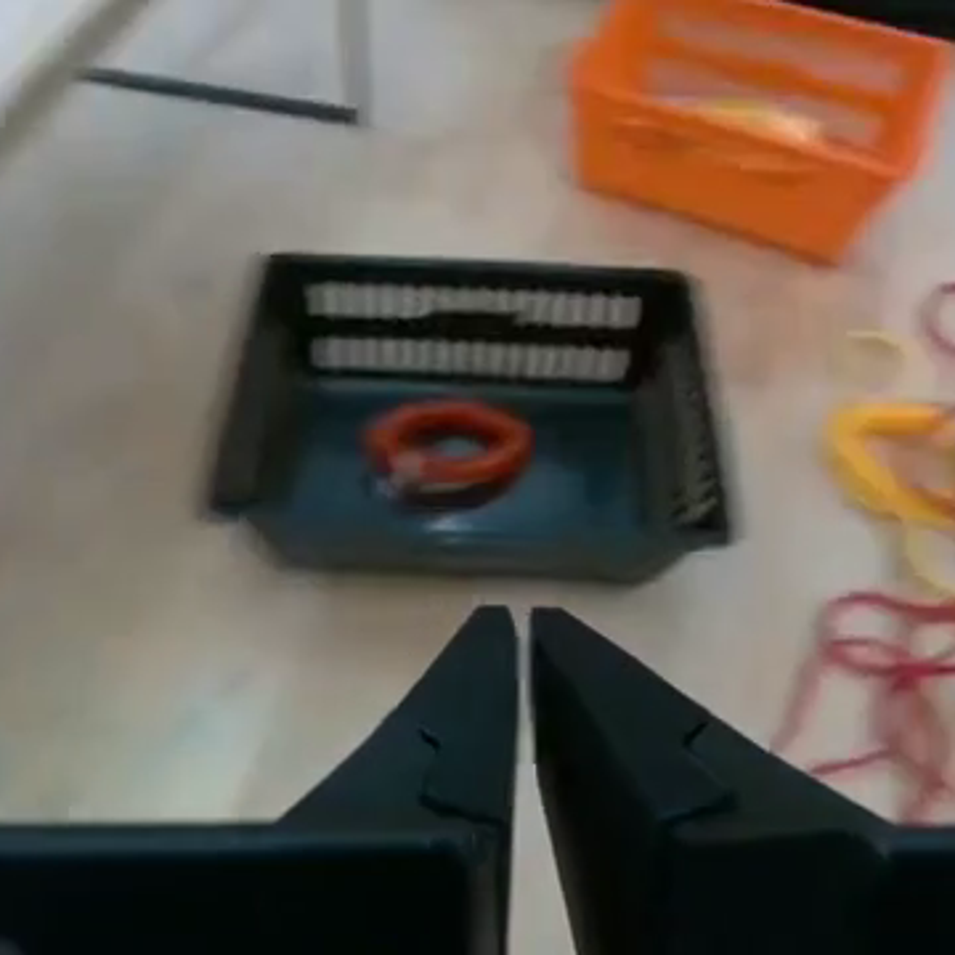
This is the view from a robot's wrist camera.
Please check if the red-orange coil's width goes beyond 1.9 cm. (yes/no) yes
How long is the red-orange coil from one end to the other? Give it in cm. 5.8 cm
